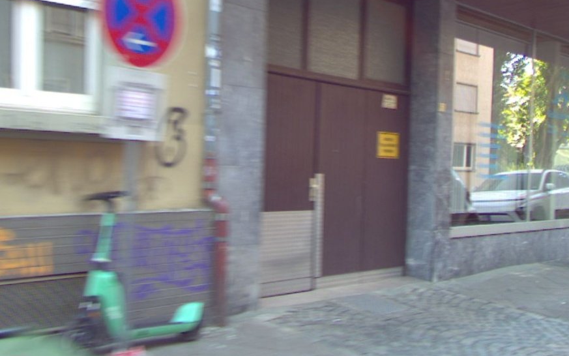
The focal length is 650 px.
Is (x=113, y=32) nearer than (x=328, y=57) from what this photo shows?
Yes

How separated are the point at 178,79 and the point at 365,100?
2.96 metres

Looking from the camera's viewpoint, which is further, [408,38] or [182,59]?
[408,38]

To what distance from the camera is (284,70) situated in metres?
6.76

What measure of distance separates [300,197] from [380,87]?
181 centimetres

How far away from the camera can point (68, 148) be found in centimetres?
465

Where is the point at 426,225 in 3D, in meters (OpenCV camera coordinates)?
(1.72, 0.56, 8.27)

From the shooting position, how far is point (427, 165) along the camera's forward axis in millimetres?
8270

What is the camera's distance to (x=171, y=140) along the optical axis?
5337 millimetres

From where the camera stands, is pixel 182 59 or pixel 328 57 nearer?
pixel 182 59

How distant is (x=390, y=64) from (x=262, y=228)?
2859mm

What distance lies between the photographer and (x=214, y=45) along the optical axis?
553 cm

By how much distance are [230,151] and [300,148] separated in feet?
4.37

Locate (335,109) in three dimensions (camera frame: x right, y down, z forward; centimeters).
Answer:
(54, -73, 731)

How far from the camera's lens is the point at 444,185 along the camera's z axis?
8203mm

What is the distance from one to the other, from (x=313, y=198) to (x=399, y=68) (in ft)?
7.68

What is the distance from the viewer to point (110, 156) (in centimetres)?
492

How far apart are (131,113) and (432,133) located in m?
4.47

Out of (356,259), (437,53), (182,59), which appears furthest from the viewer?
(437,53)

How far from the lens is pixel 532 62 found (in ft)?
35.7

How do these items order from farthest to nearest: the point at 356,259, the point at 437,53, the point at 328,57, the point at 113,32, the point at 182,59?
the point at 437,53
the point at 356,259
the point at 328,57
the point at 182,59
the point at 113,32

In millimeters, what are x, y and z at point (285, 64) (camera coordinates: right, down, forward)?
(-8, -1124, 6740)

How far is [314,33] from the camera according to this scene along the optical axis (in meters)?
7.14
